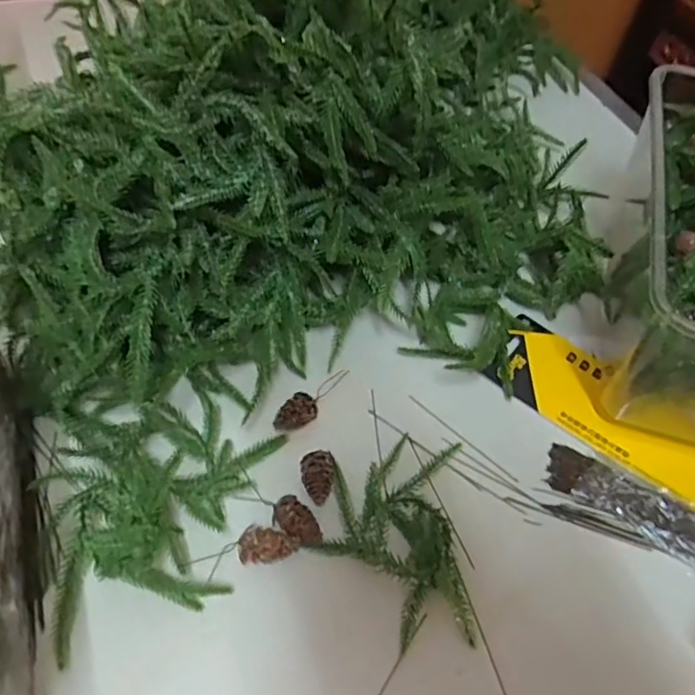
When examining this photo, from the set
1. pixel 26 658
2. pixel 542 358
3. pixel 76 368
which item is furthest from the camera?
pixel 542 358

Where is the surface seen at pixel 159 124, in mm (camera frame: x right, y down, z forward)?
(-126, -149, 402)

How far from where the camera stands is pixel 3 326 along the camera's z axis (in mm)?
443

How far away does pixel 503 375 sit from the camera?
0.477m

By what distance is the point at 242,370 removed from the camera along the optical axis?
474 millimetres

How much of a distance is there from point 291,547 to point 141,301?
0.183 m

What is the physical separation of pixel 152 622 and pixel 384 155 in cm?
36.4

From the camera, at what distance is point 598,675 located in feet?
1.193

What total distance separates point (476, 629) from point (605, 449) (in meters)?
0.170

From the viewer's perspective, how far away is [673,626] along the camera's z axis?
379mm

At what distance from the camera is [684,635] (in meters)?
0.375

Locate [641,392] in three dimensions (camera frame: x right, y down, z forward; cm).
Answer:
(21.1, 3.2, 43.1)

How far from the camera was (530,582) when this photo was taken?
1.285ft

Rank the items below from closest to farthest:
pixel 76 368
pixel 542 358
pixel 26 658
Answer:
pixel 26 658
pixel 76 368
pixel 542 358

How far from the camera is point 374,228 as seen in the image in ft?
1.497

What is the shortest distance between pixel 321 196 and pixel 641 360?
0.253m

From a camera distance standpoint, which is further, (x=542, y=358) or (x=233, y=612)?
(x=542, y=358)

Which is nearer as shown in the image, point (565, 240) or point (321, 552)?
point (321, 552)

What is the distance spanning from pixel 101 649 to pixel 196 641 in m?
0.054

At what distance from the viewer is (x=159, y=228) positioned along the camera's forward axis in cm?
38.6

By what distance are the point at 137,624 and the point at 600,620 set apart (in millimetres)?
289

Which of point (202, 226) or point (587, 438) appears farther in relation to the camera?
point (587, 438)

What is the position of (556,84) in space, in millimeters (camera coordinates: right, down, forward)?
(255, -320, 730)
